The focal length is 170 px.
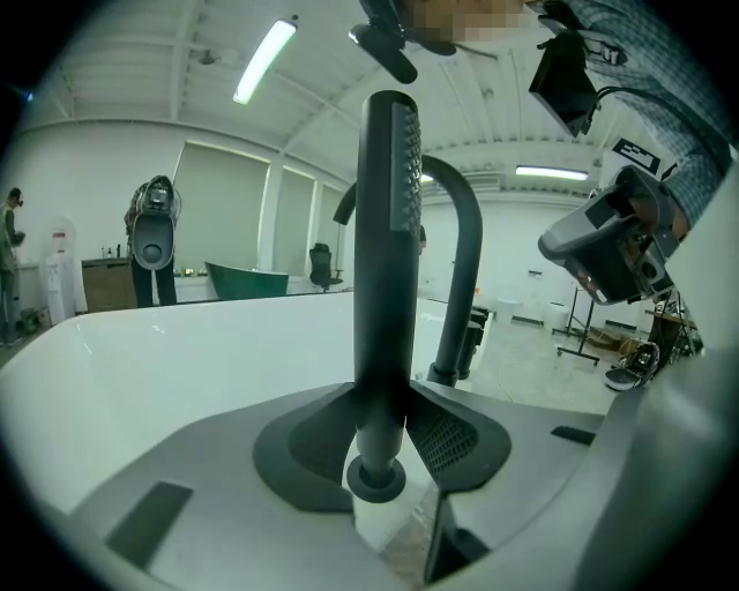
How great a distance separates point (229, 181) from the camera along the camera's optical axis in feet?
6.518

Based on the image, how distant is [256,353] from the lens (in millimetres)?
517

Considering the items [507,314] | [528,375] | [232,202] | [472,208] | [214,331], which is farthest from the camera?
[507,314]

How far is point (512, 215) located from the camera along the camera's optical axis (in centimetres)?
290.8

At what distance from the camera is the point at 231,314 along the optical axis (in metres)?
0.491

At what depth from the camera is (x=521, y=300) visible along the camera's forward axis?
9.892 feet

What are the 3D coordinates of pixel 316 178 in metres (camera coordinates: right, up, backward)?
(-1.136, 2.355, -3.054)

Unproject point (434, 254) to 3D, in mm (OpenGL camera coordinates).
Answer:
(1499, 972, -4049)

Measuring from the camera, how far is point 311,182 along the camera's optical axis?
3.045 m

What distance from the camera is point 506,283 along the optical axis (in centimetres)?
317.2

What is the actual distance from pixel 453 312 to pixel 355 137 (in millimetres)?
3303

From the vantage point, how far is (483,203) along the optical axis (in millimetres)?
3218

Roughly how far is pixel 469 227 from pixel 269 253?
3237 mm

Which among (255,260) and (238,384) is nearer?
(238,384)

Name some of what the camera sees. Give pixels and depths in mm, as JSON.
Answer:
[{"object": "curved spout", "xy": [462, 267], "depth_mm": 155}]

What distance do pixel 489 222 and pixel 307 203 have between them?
150.50 inches

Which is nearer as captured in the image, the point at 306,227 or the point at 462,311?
the point at 462,311

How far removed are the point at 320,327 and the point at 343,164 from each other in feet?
12.029
